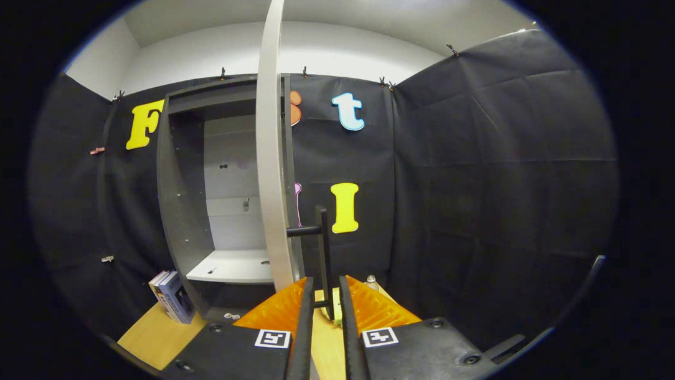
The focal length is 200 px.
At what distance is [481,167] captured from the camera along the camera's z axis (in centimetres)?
71.0

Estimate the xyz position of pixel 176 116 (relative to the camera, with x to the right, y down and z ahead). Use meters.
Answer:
(-0.490, -0.264, 0.443)

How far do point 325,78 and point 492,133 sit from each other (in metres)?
1.00

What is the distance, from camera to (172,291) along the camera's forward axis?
1.477 ft

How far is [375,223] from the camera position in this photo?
123.1 centimetres

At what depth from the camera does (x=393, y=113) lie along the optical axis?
123.8cm

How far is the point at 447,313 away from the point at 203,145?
152.2 centimetres

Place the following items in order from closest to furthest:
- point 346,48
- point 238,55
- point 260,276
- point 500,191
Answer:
1. point 260,276
2. point 500,191
3. point 238,55
4. point 346,48

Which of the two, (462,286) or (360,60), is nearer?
(462,286)

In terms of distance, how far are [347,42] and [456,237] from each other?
1636 millimetres

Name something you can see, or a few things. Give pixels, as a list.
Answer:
- door handle [322,257]
- shoe cabinet door [272,146]

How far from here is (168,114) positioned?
0.40 metres

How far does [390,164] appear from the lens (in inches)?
49.01

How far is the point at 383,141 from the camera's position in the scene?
1.22m

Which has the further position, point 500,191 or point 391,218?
point 391,218

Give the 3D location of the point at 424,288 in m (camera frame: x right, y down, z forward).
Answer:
(0.536, 0.672, 1.017)

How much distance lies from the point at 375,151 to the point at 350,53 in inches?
34.32

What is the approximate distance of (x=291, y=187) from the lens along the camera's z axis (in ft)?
1.55
